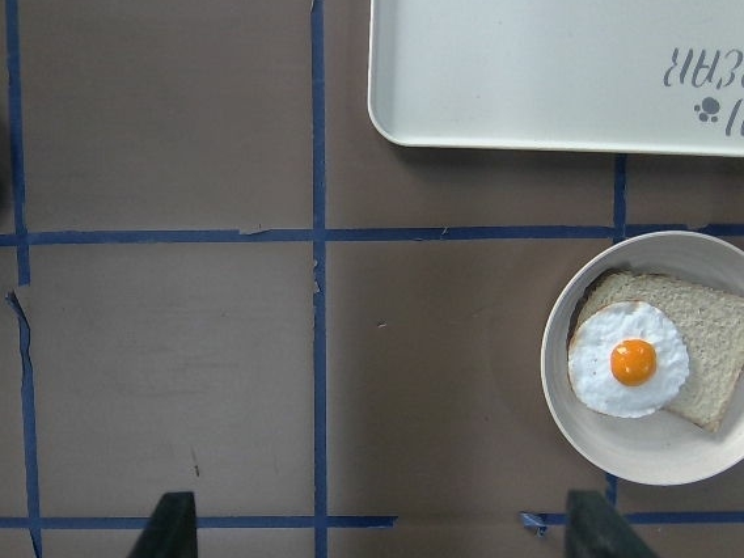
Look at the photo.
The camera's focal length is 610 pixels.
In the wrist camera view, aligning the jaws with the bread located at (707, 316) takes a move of 28.3 cm right and 0.0 cm up.
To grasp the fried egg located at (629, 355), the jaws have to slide right.
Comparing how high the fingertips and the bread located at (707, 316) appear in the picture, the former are lower.
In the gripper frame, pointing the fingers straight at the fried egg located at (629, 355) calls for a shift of 21.5 cm right and 2.8 cm down.
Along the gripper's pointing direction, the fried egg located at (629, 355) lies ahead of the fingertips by 30.5 cm.
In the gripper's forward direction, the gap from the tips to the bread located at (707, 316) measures 32.0 cm.
